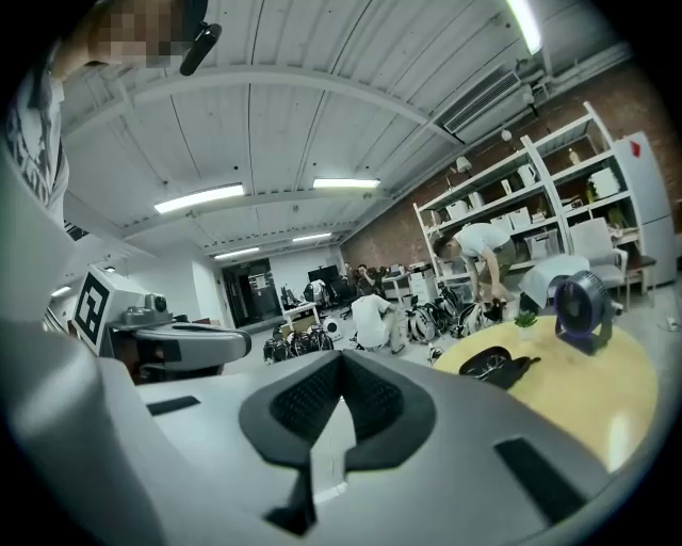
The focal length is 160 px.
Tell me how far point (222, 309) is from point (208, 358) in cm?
541.7

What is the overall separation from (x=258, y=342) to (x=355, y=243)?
4.359 meters

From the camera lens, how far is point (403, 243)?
3867 millimetres

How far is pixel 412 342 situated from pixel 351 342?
3.441 ft

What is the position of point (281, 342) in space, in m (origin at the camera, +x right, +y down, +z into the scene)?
(-0.863, 1.089, 2.148)

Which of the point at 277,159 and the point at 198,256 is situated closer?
the point at 277,159

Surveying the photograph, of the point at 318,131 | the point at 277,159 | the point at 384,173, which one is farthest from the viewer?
the point at 384,173

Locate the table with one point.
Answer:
(596, 399)

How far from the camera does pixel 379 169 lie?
2745mm

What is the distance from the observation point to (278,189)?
2.569m

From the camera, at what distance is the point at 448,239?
4.741 ft

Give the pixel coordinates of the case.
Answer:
(500, 366)

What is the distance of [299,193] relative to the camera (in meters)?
2.769

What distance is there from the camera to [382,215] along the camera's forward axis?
14.208ft

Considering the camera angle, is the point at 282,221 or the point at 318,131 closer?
the point at 318,131

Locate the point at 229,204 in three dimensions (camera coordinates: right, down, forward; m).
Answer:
(-1.847, -1.064, 2.254)

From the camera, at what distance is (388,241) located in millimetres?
4327

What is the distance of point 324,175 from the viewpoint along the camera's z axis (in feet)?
8.481

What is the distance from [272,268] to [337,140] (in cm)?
390.5
